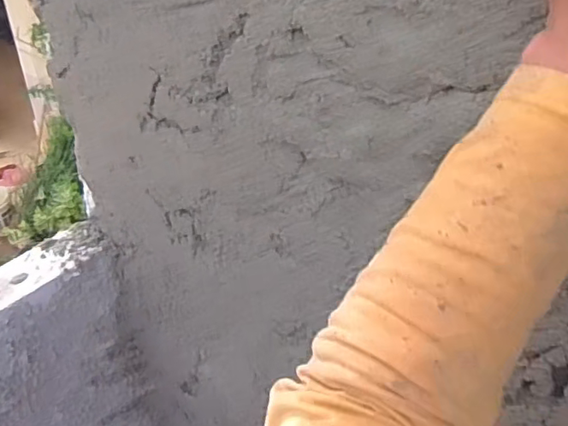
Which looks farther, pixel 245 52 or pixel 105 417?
pixel 105 417

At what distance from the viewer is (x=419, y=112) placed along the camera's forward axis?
1.396 ft

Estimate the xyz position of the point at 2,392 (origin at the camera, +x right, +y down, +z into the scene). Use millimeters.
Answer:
(-458, 291, 867)

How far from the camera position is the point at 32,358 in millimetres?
892

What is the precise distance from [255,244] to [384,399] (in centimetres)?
36.6

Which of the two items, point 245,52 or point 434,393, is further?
point 245,52

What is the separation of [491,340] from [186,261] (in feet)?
1.779

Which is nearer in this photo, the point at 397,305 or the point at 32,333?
the point at 397,305

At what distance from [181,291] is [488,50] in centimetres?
59.9

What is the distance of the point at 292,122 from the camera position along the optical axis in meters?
0.512

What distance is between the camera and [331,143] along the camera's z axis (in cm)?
49.5

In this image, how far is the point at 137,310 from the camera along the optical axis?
3.201ft

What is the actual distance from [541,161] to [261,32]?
11.20 inches

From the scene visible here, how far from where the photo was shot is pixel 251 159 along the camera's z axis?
0.577 meters

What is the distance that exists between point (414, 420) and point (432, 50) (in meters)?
0.233

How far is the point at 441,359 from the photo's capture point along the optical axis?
0.288 meters

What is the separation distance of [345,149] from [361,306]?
0.690 ft

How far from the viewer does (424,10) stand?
379 mm

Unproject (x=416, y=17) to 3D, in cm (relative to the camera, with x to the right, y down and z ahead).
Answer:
(8.5, -13.3, 38.7)

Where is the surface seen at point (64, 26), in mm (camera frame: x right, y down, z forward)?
(-308, -261, 716)

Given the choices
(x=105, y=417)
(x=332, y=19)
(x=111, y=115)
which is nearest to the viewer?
(x=332, y=19)

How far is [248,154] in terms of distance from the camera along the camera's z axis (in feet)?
1.890

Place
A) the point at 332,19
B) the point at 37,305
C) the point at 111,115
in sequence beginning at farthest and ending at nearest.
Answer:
the point at 37,305 → the point at 111,115 → the point at 332,19
